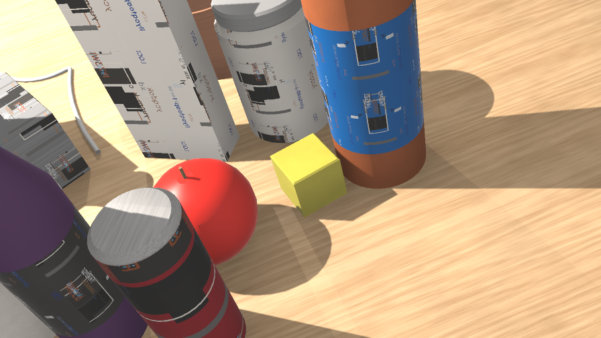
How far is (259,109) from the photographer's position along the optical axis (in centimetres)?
48.3

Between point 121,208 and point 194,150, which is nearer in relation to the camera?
point 121,208

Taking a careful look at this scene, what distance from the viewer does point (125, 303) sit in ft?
1.235

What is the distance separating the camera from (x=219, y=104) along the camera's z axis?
49.1cm

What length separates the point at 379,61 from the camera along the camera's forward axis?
36.3 cm

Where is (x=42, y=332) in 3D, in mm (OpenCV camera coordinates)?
(-191, 121, 404)

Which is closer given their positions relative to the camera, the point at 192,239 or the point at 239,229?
the point at 192,239

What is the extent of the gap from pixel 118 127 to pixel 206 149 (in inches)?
5.55

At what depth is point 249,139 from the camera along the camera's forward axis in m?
0.529

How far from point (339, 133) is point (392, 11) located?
11.3 centimetres

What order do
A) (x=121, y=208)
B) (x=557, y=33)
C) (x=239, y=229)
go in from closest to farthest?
(x=121, y=208), (x=239, y=229), (x=557, y=33)

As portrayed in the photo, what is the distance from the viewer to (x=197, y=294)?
314 millimetres

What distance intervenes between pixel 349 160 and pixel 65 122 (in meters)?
0.358

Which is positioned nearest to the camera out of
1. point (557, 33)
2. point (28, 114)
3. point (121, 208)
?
point (121, 208)

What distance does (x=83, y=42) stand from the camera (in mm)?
449

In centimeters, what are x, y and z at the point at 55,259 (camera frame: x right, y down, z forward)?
(-14.3, 5.3, 31.8)

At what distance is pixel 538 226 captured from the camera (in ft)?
1.288

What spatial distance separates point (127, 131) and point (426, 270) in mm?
354

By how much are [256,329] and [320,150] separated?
0.477 ft

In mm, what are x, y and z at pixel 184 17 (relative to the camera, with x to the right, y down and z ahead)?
(-91, -119, 431)

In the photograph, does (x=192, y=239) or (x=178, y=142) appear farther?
(x=178, y=142)

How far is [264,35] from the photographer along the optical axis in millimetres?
428

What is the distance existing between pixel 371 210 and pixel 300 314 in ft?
0.339
